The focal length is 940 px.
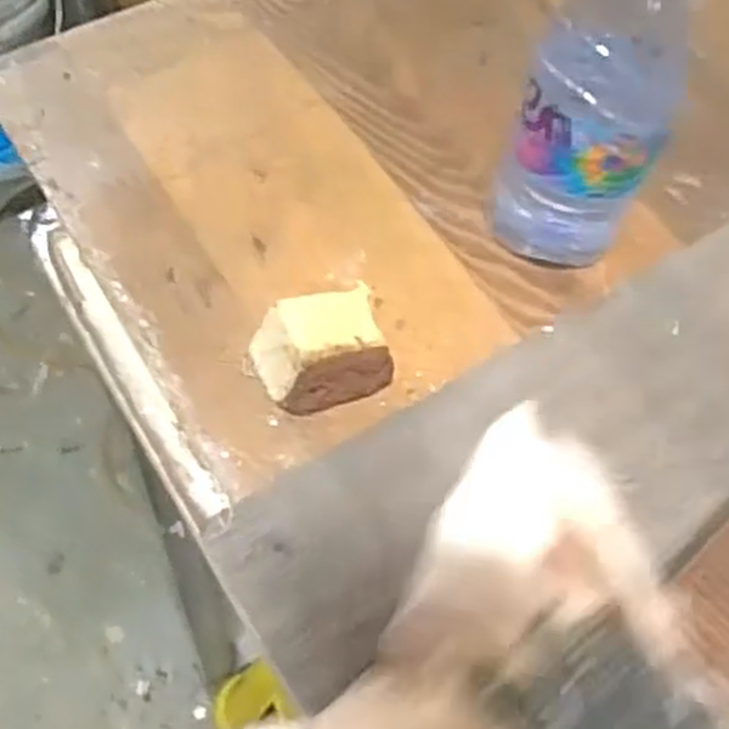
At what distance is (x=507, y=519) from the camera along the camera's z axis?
383 mm

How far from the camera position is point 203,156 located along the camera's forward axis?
1.739ft

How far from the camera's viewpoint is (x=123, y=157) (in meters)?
0.52

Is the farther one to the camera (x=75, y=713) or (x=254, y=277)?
(x=75, y=713)

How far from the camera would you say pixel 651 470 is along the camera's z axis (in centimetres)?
44.9

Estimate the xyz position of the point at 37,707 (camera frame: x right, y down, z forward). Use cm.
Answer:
(-40.7, 42.6, 115.4)

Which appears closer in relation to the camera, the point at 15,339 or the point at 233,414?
the point at 233,414

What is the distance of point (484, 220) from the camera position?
52.3 centimetres

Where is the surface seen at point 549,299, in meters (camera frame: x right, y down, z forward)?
(0.097, -0.034, 0.498)

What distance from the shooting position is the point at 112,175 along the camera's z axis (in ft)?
1.69

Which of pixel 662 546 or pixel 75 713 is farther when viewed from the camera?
pixel 75 713

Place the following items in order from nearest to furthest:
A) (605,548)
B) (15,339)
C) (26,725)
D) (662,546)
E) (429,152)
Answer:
(605,548) < (662,546) < (429,152) < (26,725) < (15,339)

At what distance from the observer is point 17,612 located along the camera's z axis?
1210 millimetres

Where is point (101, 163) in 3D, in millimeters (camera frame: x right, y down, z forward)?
(-148, -113, 519)

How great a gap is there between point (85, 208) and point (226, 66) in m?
0.14

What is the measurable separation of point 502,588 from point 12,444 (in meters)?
1.09

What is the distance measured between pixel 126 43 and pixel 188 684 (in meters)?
0.85

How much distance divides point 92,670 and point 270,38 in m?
0.89

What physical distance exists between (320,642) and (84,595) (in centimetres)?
94.1

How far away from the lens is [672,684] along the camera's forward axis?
32.7 cm

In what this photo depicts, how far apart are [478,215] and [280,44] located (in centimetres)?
17.8

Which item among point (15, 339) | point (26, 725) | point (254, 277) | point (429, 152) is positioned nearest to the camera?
point (254, 277)

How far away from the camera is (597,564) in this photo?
1.179 ft
